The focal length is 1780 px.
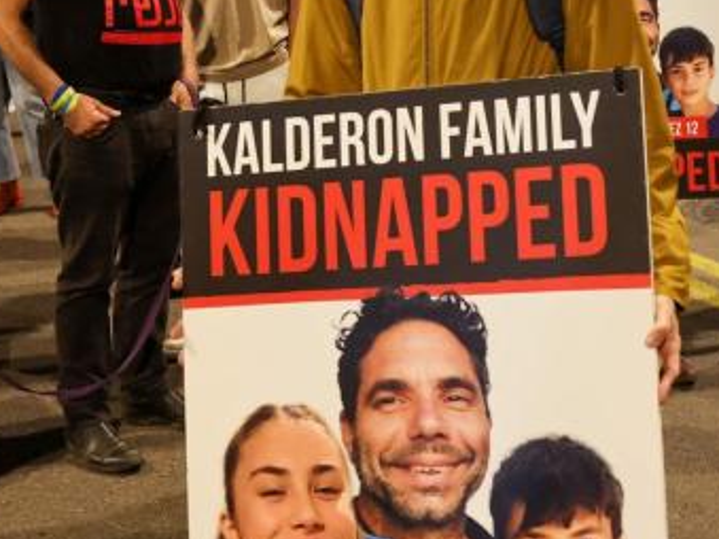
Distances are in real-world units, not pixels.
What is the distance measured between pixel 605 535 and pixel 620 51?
3.26 feet

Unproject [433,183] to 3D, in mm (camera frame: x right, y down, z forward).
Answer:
(121, -140, 2889)

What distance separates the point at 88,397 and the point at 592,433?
3.57 metres

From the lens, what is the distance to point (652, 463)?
2780mm

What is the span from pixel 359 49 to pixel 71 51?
8.41ft

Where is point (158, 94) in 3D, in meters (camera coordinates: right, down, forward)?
(-0.69, -0.60, 6.11)

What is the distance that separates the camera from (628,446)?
9.13ft

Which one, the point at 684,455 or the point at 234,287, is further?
the point at 684,455

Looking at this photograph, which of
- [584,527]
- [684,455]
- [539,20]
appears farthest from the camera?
[684,455]

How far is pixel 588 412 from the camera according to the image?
2.79 metres

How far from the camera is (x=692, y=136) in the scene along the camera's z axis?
7148mm

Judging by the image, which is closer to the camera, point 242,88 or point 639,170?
point 639,170

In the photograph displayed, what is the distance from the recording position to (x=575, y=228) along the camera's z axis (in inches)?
111

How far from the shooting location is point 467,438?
283 cm

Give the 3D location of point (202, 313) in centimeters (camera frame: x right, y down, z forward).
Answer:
(-26, 7, 301)

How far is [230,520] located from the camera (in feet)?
9.76

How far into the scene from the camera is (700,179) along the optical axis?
7.13 metres

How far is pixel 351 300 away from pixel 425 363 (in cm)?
16

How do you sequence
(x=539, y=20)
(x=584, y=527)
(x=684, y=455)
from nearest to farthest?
(x=584, y=527), (x=539, y=20), (x=684, y=455)

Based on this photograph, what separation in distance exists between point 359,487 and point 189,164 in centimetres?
63

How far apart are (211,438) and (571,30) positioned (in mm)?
1018

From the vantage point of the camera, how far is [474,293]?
285 cm

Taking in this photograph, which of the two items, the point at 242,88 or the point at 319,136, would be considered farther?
the point at 242,88
